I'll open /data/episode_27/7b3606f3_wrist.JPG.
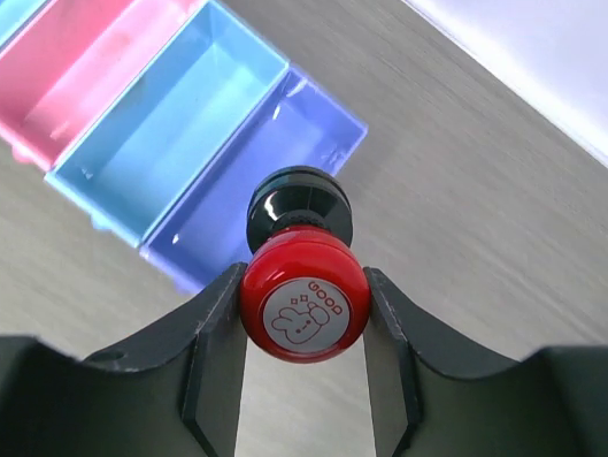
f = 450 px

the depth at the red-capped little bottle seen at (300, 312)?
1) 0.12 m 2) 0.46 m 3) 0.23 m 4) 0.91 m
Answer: 1
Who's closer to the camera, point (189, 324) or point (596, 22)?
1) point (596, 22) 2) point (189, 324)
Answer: 2
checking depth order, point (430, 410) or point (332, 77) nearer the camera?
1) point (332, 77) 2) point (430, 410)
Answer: 2
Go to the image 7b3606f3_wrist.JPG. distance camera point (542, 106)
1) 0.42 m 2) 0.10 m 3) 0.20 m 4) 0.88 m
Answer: 1
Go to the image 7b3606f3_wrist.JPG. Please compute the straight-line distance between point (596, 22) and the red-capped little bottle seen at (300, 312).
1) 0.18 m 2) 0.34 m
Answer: 2
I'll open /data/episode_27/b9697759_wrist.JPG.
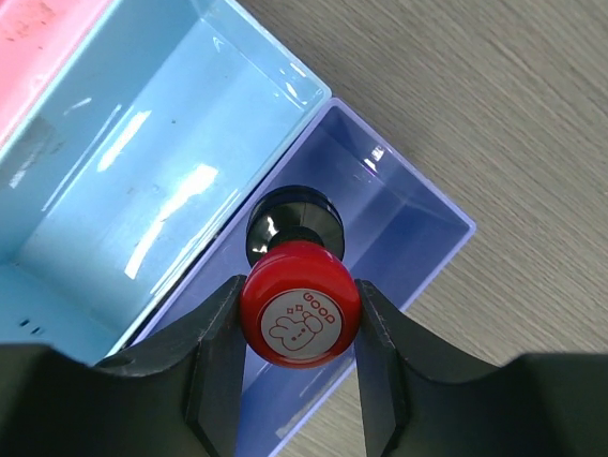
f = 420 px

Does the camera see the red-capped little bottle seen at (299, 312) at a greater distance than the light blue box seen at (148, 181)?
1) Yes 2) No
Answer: 2
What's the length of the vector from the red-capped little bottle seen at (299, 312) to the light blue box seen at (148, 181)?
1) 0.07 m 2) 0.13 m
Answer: 2
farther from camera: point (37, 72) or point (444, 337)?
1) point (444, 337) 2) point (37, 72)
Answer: 1
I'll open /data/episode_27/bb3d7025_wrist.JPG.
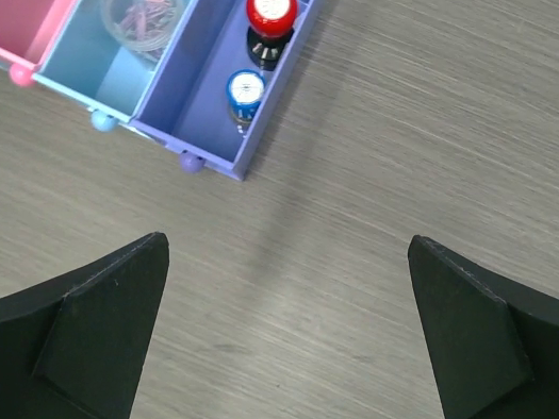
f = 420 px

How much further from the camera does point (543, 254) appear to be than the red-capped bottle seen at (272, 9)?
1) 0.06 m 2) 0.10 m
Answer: 1
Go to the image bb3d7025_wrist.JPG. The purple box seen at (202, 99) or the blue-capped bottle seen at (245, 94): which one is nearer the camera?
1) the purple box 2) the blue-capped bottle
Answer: 2
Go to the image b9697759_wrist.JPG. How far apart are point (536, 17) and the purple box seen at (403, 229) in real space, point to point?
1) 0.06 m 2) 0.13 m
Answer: 2
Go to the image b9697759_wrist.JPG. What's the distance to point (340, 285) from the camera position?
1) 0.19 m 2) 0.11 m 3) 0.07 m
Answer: 2
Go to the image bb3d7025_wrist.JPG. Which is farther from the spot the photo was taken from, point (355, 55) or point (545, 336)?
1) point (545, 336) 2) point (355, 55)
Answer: 2
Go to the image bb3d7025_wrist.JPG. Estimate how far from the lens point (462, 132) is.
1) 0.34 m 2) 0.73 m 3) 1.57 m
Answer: 1
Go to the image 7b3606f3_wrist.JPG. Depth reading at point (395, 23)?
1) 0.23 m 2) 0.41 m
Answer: 2
